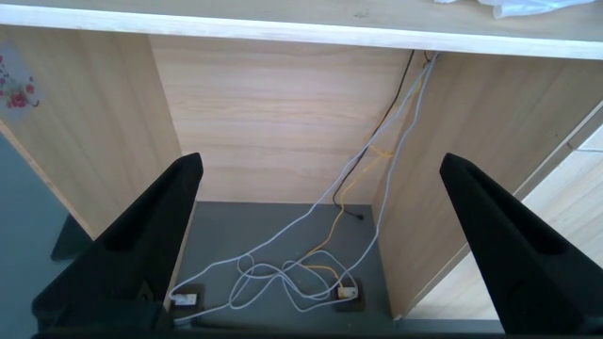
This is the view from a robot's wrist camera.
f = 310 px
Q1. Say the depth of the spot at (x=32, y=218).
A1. 118.3 centimeters.

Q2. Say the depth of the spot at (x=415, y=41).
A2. 29.8 centimeters.

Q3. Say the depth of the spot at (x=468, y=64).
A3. 69.2 centimeters.

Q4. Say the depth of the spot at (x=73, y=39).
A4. 53.4 centimeters.

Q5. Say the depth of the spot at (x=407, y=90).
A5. 90.5 centimeters.

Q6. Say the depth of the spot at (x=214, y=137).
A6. 104.0 centimeters.

